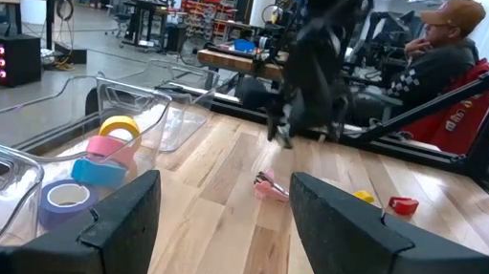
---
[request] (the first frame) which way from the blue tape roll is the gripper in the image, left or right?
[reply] Right.
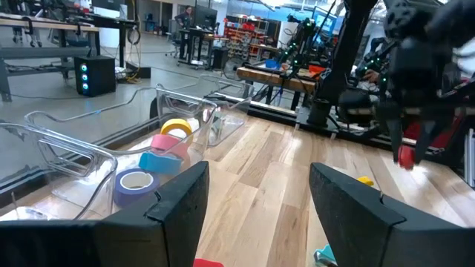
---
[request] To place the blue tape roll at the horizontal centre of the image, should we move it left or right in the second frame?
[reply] Right.
